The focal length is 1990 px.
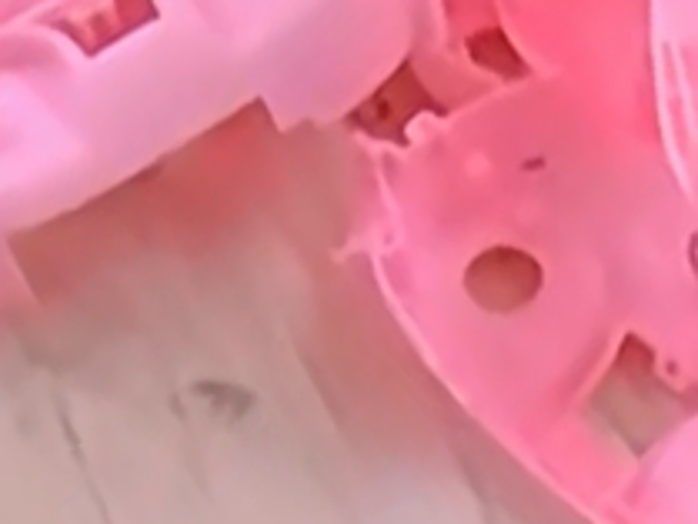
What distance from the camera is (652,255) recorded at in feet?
1.28

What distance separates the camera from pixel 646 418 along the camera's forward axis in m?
0.39

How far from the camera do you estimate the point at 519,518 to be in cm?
37.7

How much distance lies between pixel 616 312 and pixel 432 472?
0.161 feet

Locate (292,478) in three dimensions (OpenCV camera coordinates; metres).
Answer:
(-0.011, 0.042, 0.384)

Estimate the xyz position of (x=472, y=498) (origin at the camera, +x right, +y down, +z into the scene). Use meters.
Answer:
(0.024, 0.045, 0.379)

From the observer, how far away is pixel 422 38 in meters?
0.40

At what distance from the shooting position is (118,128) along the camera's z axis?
375 millimetres

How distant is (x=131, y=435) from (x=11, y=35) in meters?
0.08

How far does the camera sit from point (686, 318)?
39.0 centimetres

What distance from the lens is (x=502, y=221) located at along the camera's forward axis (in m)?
0.40

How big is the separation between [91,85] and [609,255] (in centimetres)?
10.7

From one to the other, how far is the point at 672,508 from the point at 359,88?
102 mm

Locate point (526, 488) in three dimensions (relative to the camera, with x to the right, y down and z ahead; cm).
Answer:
(3.4, 4.3, 37.8)

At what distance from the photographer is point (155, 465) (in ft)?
1.26

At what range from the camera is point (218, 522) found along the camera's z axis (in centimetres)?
37.9
